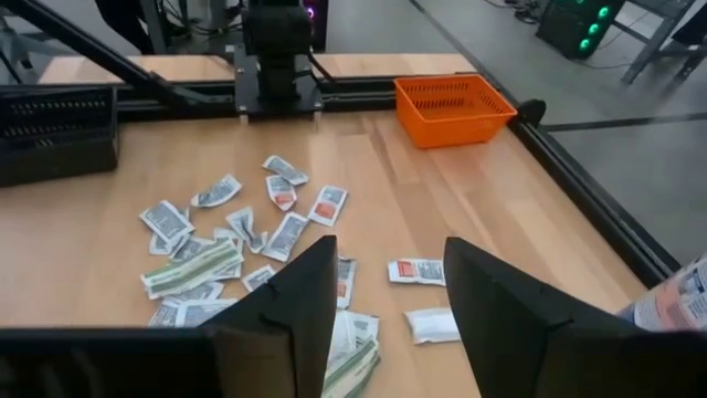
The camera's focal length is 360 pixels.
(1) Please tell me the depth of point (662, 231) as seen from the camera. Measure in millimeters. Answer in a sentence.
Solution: The distance from the camera to point (662, 231) is 1684 millimeters.
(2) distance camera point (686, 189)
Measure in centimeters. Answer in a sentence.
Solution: The depth of point (686, 189) is 193.3 centimeters.
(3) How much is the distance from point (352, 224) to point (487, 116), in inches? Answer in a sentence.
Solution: A straight line from point (352, 224) to point (487, 116) would be 10.1 inches long.
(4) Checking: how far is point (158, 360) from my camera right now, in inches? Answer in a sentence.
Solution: The range from the camera to point (158, 360) is 1.4 inches.
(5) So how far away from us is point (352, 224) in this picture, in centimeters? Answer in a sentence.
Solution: Point (352, 224) appears at a camera distance of 41.1 centimeters.
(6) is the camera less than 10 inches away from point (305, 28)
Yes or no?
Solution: No.
